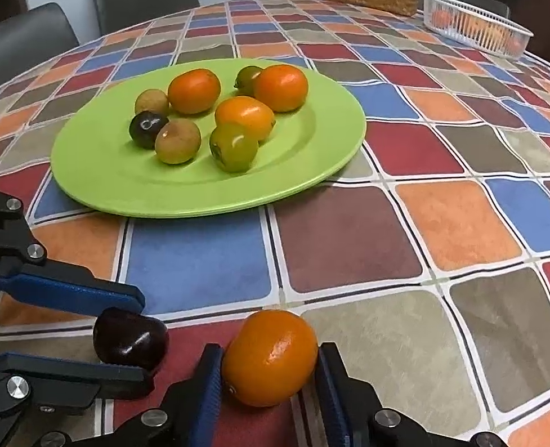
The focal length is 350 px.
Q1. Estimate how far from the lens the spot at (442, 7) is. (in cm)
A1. 55.5 cm

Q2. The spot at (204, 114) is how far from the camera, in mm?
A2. 259 mm

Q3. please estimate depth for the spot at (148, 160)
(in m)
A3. 0.215 m

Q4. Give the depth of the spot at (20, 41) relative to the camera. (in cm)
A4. 65.0 cm

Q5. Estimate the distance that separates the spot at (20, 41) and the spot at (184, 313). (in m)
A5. 0.980 m

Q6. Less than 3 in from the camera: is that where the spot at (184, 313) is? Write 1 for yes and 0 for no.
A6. 0

